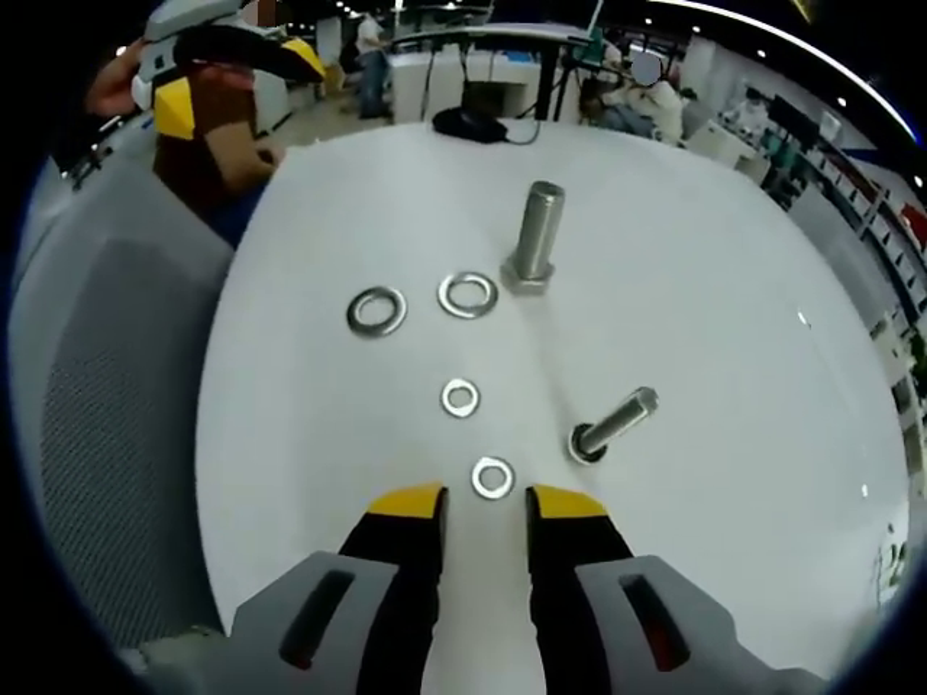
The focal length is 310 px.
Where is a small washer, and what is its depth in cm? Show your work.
Position in the image: (461, 278)
Endpoints: (438, 295), (497, 295)
Size in the image = 497 − 438 = 59 px
Actual size ≈ 3.5 cm
Distance = focal length × actual size / size in the image = 310 × 3.5 / 59 = 18.4 cm
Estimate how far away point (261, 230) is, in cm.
22.0
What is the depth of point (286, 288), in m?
0.181
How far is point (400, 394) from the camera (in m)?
0.147
